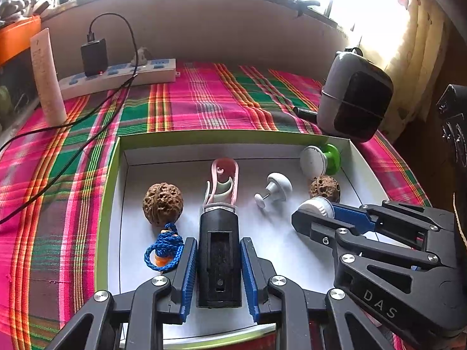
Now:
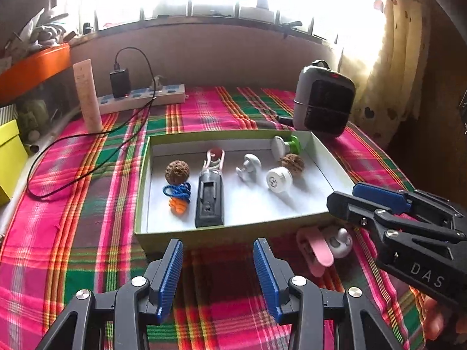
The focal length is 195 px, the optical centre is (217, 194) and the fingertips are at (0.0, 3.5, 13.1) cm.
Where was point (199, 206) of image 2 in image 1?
[204, 278]
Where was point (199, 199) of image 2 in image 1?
[203, 264]
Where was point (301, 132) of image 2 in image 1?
[337, 139]
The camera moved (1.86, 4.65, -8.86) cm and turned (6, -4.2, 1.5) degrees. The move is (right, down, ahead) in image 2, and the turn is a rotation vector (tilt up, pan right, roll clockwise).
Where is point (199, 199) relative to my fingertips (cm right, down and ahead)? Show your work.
Same point in image 1: (203, 264)
Lens distortion: small
Corrected for the turn = (203, 264) rotated by (-6, 4.2, -1.5) degrees = (219, 288)
Disparity in y = 288 - 199 = 89 px
Pixels from centre = 288 - 194 = 94 px
Depth = (focal length · move down - pixels from centre · move ahead) / disparity = (195 · 4.65 - 94 · (-8.86)) / 89 = (906.75 - (-832.84)) / 89 = 1739.59 / 89 = 19.5 cm
Right of the camera = (x - centre x) · depth / focal length = (199 - 217) · 19.5 / 195 = -1.8 cm
Down from the camera = (y - centre y) · depth / focal length = (199 - 194) · 19.5 / 195 = 0.5 cm
From the fingertips = (right, down, depth) - fingertips = (-1.8, 0.5, 19.5) - (0.0, 3.5, 13.1) = (-1.8, -3.0, 6.4) cm
Would closing now pinch that exact spot? no
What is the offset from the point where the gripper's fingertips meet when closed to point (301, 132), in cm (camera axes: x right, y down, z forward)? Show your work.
Same point in image 1: (337, 139)
Lens distortion: too large to triangulate
Depth by eye ≈ 26.6 cm
Right of the camera ≈ 12.7 cm
Down from the camera ≈ -9.4 cm
From the fingertips = (right, down, depth) - fingertips = (12.7, -9.4, 26.6) - (0.0, 3.5, 13.1) = (12.7, -12.9, 13.5) cm
Would closing now pinch that exact spot? no
